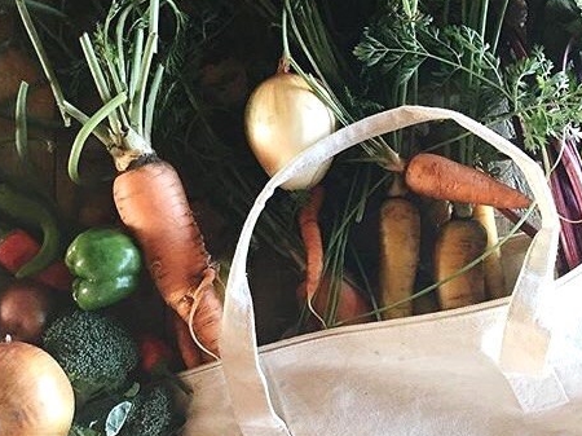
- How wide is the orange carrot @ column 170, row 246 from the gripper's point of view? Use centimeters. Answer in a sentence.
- For the orange carrot @ column 170, row 246, the width is 4.2 cm.
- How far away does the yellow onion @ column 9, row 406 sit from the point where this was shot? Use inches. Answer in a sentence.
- Along the camera's viewing axis, the yellow onion @ column 9, row 406 is 37.0 in out.
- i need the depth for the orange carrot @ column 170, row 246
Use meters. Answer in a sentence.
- The distance from the camera to the orange carrot @ column 170, row 246 is 0.987 m.
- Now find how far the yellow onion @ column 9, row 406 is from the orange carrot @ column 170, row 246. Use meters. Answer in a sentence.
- The Euclidean distance from the orange carrot @ column 170, row 246 to the yellow onion @ column 9, row 406 measures 0.150 m.
